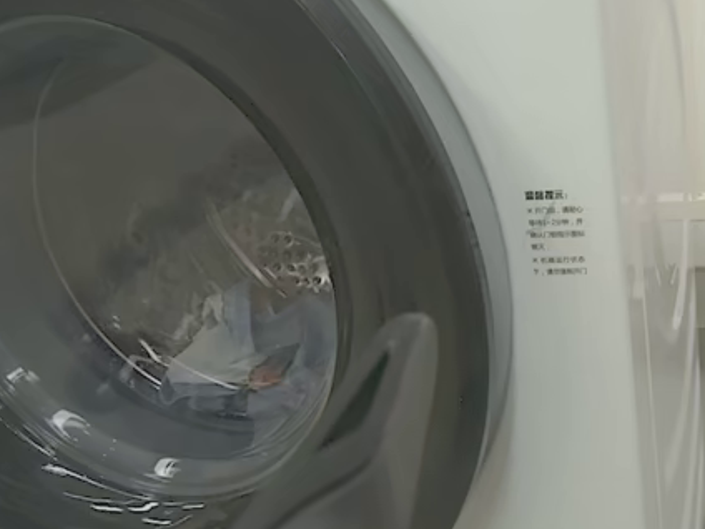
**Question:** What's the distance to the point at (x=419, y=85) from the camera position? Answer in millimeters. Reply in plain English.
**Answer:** The estimated depth of the point at (x=419, y=85) from the camera is 364 mm.

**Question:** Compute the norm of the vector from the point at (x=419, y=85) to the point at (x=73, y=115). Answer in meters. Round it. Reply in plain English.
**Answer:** The vector from the point at (x=419, y=85) to the point at (x=73, y=115) has a length of 0.26 m.

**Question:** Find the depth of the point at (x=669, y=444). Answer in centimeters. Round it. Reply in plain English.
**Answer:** Measured from the camera, the point at (x=669, y=444) is 51 cm away.

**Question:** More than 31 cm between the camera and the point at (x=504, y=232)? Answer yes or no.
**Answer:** yes

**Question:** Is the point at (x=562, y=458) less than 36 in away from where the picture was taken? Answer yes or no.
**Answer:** yes

